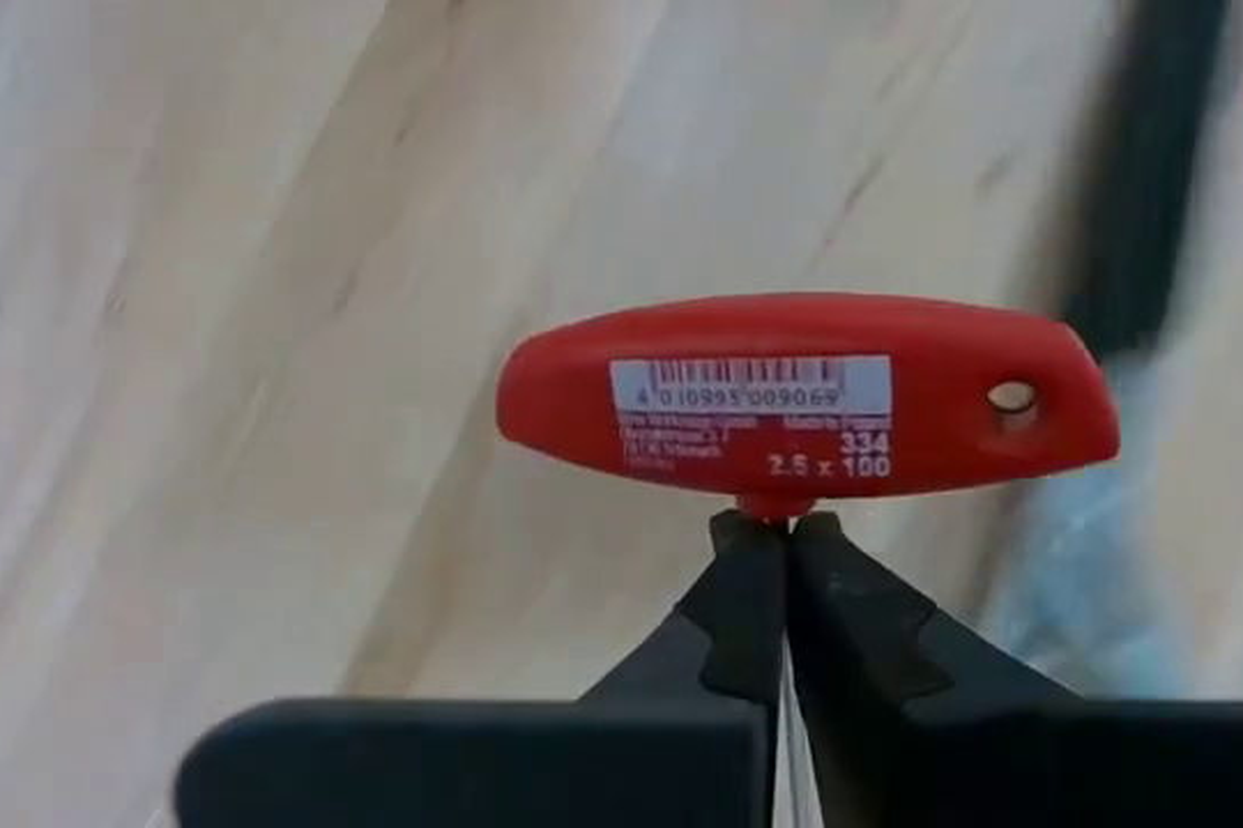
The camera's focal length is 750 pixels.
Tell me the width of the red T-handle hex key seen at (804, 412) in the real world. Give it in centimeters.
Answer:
2.5 centimeters.
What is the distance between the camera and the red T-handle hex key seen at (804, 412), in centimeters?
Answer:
8.5 centimeters.
